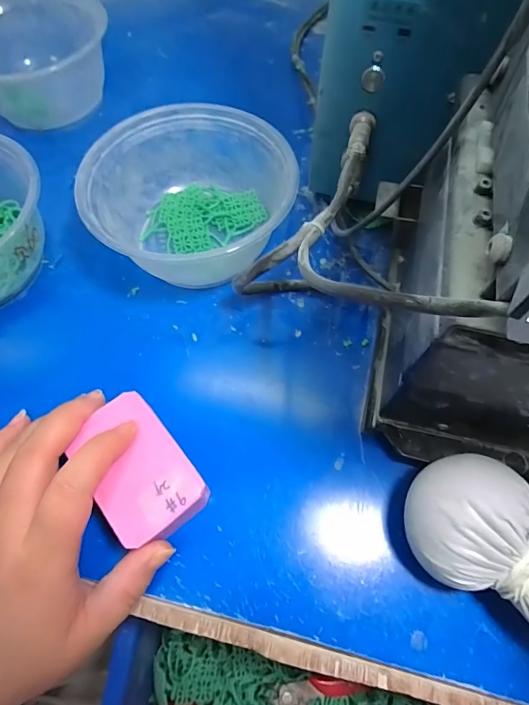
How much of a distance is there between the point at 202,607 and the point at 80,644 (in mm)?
55

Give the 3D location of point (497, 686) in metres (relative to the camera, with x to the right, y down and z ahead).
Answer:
(0.107, 0.154, 0.187)

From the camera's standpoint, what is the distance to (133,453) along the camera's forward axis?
0.21m

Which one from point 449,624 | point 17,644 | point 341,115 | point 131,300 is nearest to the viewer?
point 17,644

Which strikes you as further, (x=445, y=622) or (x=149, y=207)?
(x=149, y=207)

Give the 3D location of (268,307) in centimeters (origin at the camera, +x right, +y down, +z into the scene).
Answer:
(0.3, -3.1, 28.1)

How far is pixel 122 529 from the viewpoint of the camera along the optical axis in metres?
0.19

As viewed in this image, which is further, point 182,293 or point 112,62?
point 112,62

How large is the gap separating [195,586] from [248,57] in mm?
461

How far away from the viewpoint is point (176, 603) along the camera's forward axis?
0.20 m

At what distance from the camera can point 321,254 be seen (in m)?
0.30

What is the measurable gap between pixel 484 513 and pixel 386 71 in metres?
0.23

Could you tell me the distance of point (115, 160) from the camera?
27.7 cm

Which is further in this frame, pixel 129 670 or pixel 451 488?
pixel 129 670

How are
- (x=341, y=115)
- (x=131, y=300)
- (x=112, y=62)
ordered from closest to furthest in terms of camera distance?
(x=341, y=115) < (x=131, y=300) < (x=112, y=62)

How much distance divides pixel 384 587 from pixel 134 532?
12.7 centimetres

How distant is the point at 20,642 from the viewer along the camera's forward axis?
171mm

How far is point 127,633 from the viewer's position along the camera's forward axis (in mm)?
255

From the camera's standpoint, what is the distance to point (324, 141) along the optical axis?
266 millimetres

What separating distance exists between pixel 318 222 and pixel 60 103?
287mm

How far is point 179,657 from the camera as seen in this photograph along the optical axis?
0.967ft

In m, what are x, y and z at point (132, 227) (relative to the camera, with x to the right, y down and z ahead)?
(-0.097, -0.092, 0.299)

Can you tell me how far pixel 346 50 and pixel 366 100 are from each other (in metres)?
0.03
